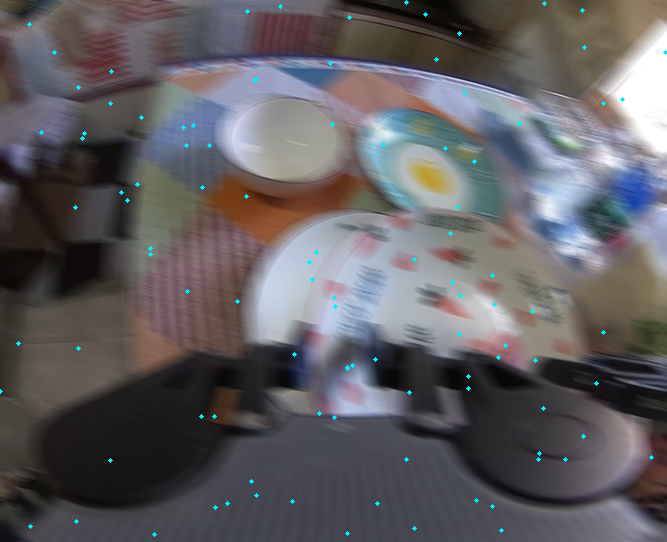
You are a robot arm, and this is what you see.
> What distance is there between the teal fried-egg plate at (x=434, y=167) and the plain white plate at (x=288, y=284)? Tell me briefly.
Straight line: 25.4 centimetres.
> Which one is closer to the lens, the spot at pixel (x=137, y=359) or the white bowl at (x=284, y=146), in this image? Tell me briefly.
Closer: the spot at pixel (x=137, y=359)
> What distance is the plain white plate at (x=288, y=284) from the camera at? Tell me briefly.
24.3 centimetres from the camera.
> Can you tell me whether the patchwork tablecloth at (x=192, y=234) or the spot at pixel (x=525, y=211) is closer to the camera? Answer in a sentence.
The patchwork tablecloth at (x=192, y=234) is in front.
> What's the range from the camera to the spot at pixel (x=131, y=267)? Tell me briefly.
24.5 centimetres.
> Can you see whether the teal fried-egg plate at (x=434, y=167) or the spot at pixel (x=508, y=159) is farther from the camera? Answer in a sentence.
The spot at pixel (x=508, y=159) is the farther one.
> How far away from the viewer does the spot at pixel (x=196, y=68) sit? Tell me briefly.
Close to 37.8 centimetres.
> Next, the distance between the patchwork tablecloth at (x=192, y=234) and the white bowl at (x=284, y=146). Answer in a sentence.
They're about 12.9 centimetres apart.
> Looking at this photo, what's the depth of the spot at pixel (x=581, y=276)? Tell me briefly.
Roughly 38.2 centimetres.
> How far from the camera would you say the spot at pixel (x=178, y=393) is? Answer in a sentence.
The depth is 6.6 centimetres.
